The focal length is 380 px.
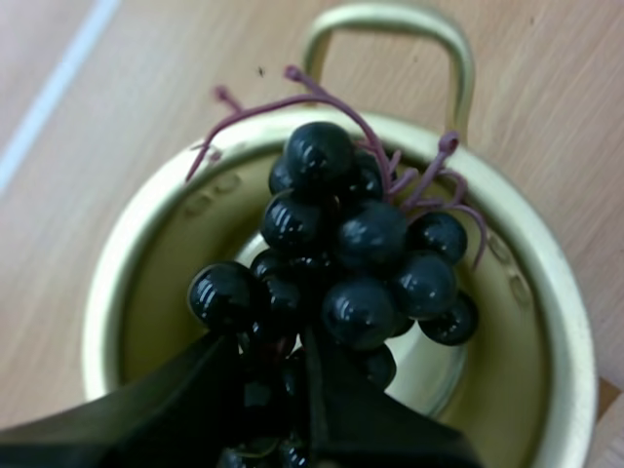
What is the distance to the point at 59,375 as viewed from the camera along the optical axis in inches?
8.54

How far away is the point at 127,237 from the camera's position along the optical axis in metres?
0.130

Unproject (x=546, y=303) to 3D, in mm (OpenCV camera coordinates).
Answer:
(65, 19, 107)

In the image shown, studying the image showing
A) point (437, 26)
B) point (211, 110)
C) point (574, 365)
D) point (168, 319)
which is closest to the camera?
point (574, 365)

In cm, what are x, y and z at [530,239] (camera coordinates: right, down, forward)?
(6.0, 0.1, 10.5)

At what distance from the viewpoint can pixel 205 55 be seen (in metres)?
0.207

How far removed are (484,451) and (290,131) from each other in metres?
0.130

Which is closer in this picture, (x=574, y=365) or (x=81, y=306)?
(x=574, y=365)

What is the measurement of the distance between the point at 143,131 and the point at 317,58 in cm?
10.5

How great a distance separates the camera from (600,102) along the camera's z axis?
0.561ft

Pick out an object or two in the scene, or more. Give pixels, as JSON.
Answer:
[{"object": "grapes", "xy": [342, 255]}]

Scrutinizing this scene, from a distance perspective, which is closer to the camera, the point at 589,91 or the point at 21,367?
the point at 589,91

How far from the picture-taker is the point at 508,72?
0.179m

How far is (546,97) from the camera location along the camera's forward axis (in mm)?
175

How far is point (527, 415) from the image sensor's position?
0.115 metres

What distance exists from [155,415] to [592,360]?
0.110 m

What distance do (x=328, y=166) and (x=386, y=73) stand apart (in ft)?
0.376

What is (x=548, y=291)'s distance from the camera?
10.5 centimetres
